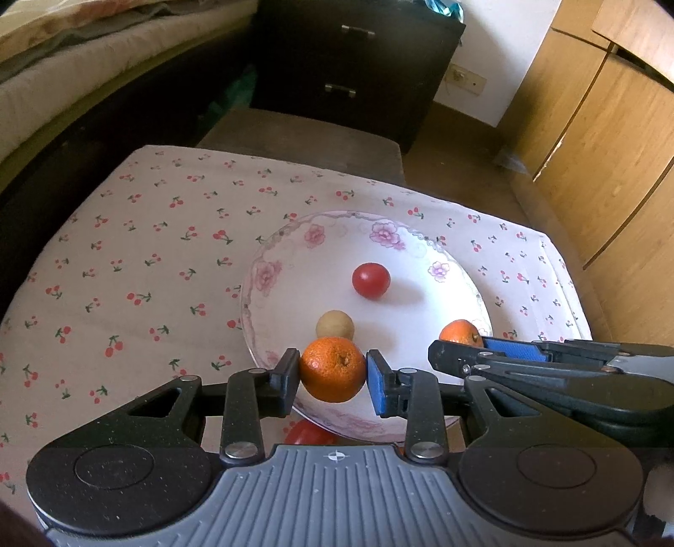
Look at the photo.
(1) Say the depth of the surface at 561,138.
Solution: Estimated at 771 millimeters.
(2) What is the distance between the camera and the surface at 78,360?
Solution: 156 millimeters or so.
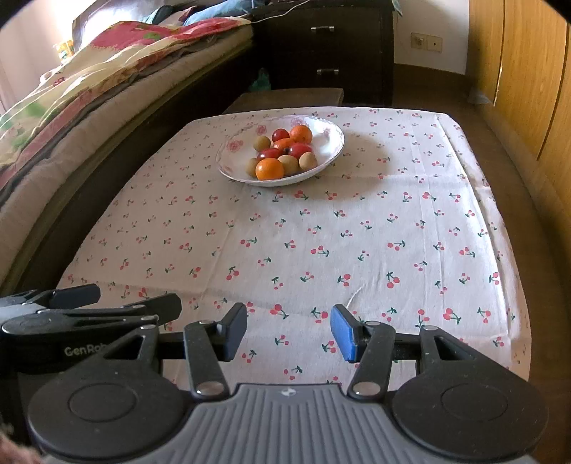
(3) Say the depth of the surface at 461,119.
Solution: Estimated at 903 millimeters.
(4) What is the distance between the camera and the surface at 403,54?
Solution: 1039 millimeters or so.
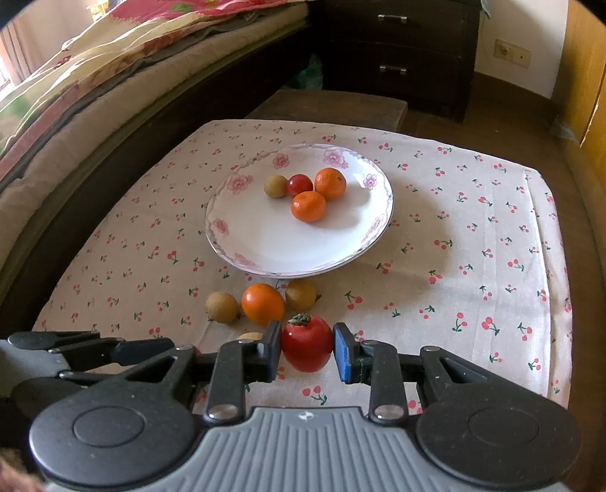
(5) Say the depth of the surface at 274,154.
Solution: Estimated at 319 millimeters.
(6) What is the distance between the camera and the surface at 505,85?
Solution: 835 millimeters or so.
